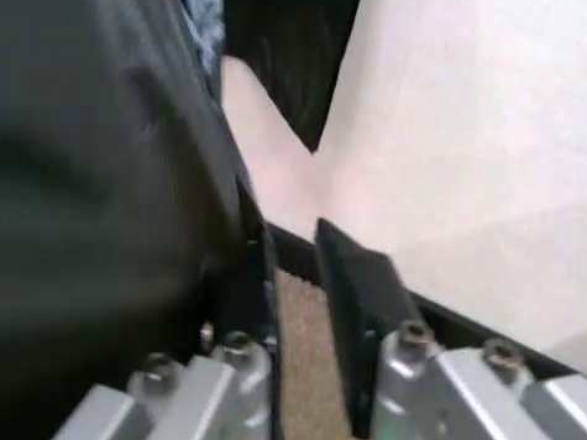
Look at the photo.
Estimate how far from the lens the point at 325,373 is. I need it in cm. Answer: 44.7cm, roughly.
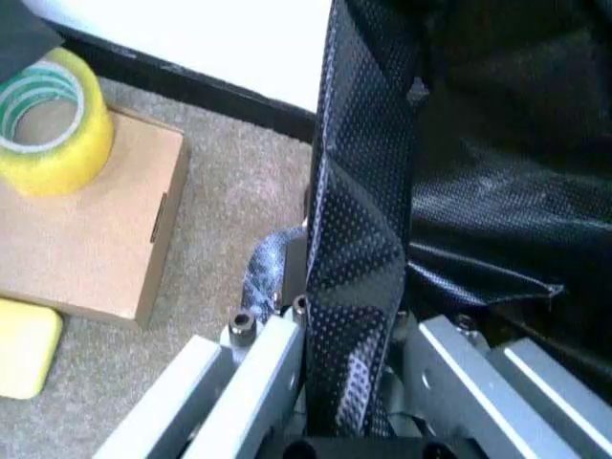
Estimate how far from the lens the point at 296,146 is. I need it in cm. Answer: 50.2cm, roughly.
